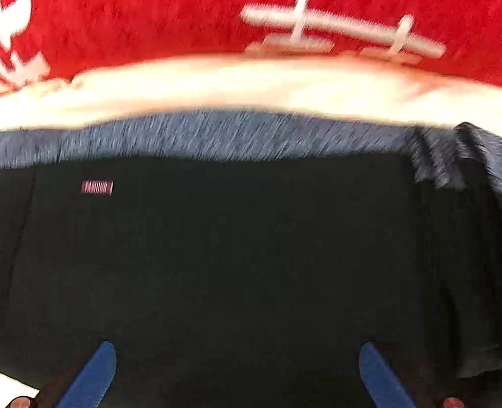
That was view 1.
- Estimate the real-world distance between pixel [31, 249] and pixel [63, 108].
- 14.1 centimeters
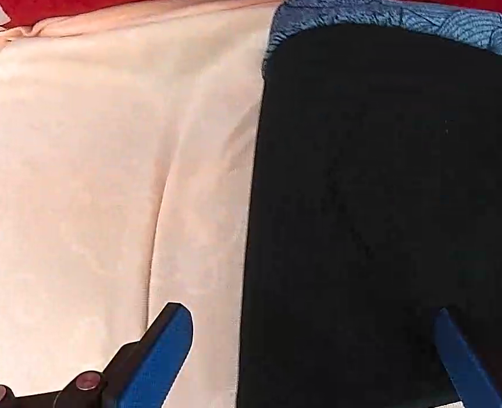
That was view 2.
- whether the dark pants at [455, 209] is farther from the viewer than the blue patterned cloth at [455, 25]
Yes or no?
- No
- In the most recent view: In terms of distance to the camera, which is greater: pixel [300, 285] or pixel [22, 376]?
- Pixel [22, 376]
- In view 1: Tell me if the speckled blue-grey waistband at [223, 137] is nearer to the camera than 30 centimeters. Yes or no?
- Yes
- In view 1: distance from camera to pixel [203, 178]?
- 18.1 centimeters
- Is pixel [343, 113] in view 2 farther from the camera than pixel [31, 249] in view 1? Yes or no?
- No
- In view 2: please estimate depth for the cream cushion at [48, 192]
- 21.8 centimeters
